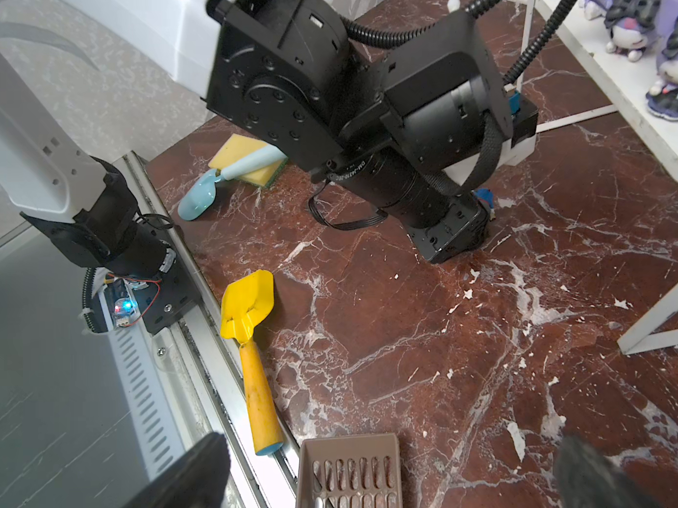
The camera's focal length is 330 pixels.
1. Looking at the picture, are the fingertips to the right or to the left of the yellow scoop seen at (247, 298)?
Right.
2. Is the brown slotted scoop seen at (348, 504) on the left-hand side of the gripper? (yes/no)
Yes.
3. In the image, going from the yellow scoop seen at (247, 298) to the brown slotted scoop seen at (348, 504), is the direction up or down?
Down.
